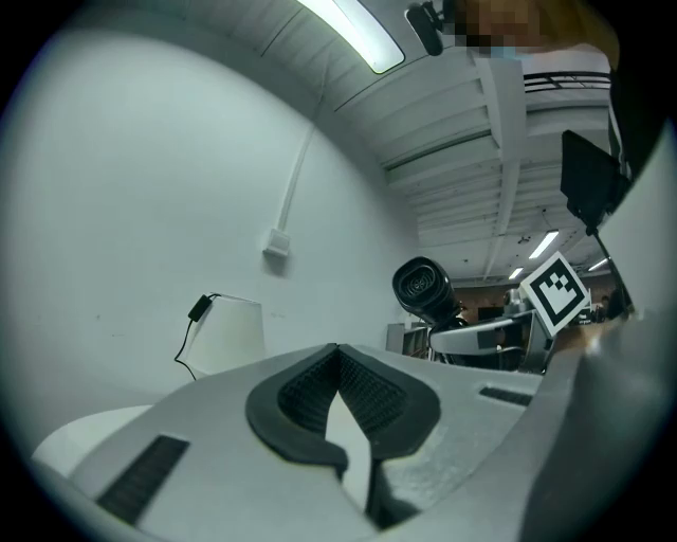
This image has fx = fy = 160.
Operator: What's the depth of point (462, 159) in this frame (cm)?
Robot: The camera is 102.4 centimetres from point (462, 159).
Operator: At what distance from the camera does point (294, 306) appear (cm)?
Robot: The depth is 64.0 centimetres.
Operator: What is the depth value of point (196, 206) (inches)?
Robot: Roughly 15.3 inches.
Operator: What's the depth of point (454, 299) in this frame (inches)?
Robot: Estimated at 7.0 inches.
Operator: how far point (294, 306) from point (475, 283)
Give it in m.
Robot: It's about 6.515 metres.
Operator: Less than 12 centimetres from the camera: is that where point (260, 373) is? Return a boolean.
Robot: true
